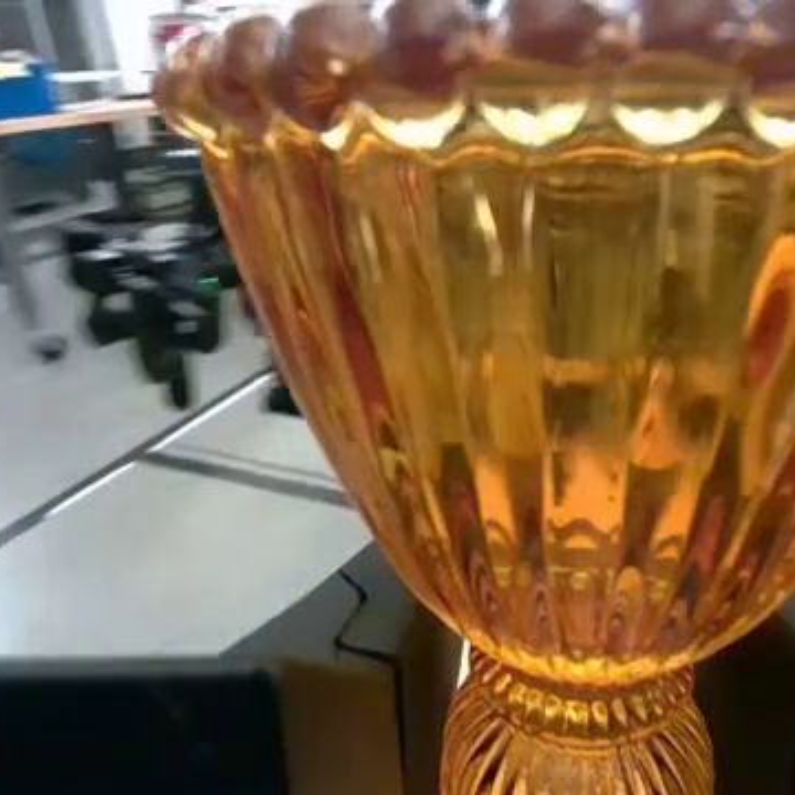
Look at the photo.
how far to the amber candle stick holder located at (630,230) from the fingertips About 68 mm.
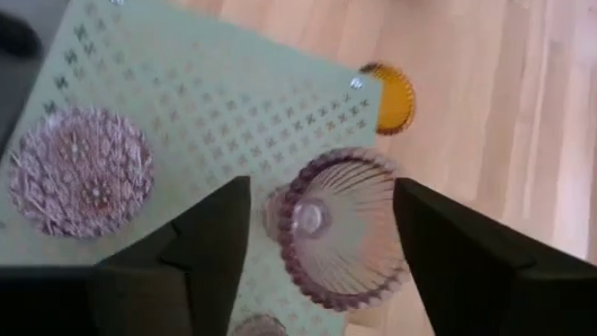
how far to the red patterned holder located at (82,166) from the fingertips About 124 mm.
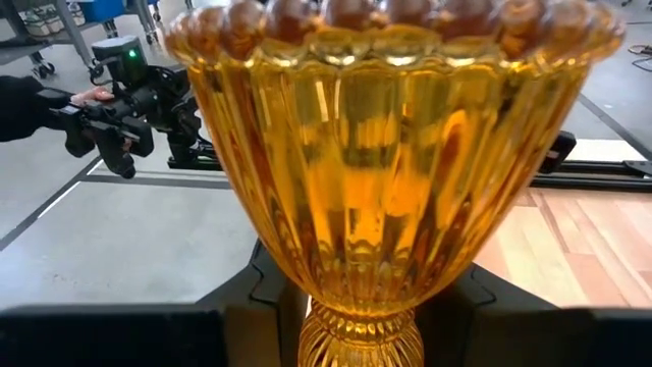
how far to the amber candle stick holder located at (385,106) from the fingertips About 66 mm.
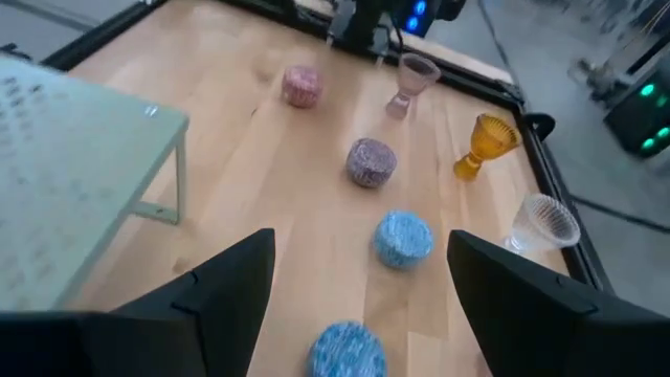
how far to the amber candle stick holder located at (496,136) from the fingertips About 422 mm.
